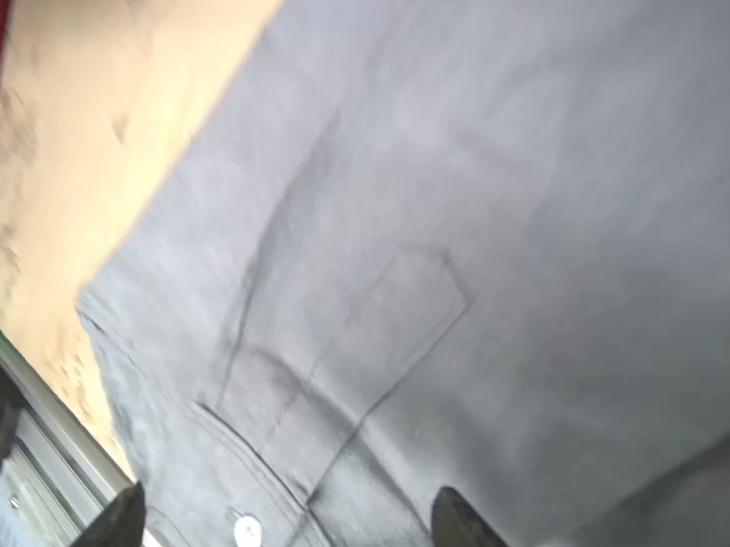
(1) Depth reading at the spot at x=156, y=252 in centimeters? Tell me briefly.
Solution: Depth: 21.2 centimeters.
(2) Of the spot at x=701, y=402 and the spot at x=421, y=154, is the latter farther from the camera?
Solution: yes
(3) Which is the more faraway one, the spot at x=441, y=528 or the spot at x=381, y=295? Tell me briefly.
Solution: Probably the spot at x=381, y=295.
